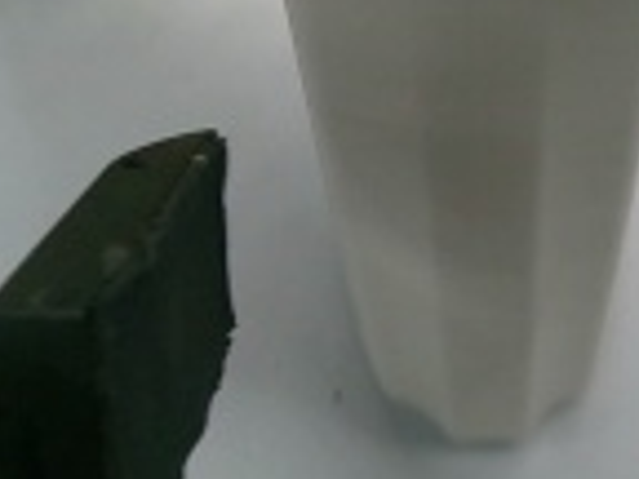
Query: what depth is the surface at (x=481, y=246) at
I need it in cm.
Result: 13.1
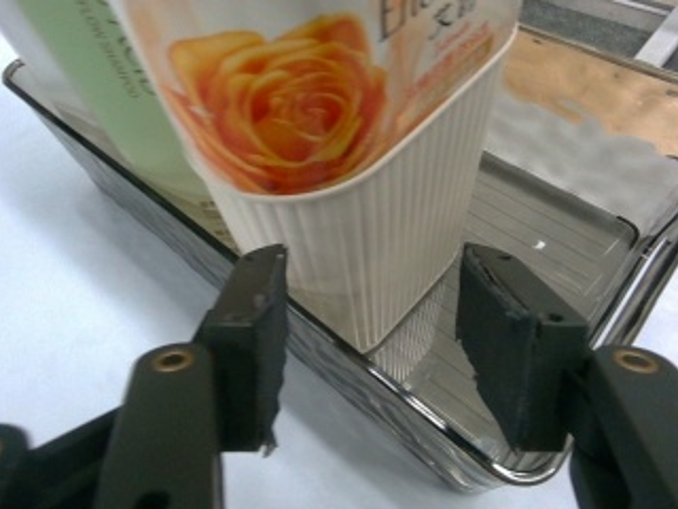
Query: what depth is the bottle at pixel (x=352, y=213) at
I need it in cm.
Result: 9.7
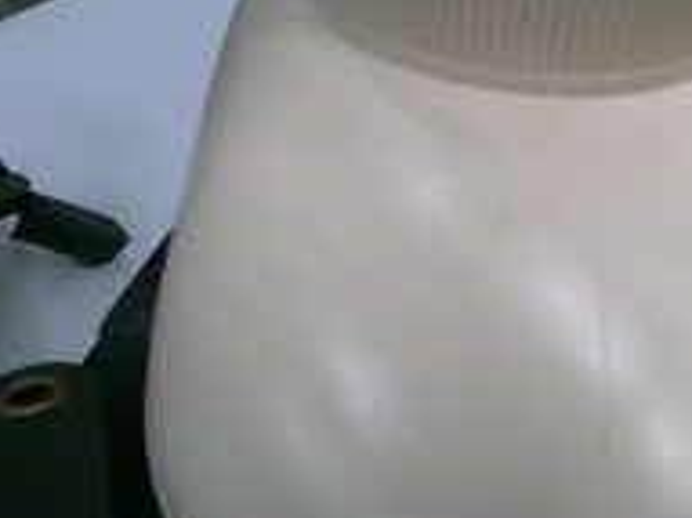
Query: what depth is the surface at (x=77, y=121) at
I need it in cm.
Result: 39.3
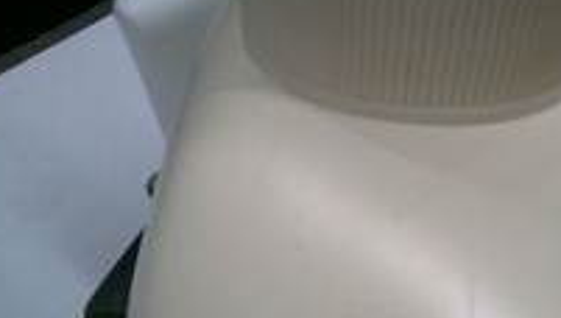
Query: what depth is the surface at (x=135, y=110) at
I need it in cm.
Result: 49.3
